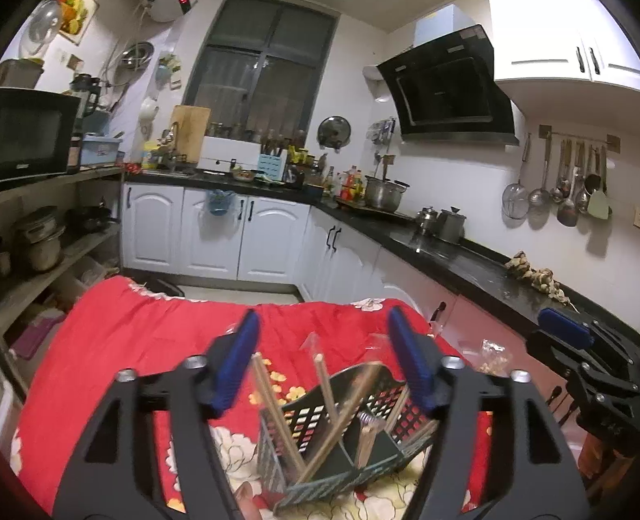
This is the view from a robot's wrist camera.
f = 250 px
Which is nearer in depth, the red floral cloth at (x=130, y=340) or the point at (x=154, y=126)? red floral cloth at (x=130, y=340)
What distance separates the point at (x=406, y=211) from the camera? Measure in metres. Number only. 1.55
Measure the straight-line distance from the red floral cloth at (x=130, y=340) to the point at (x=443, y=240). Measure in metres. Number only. 1.22
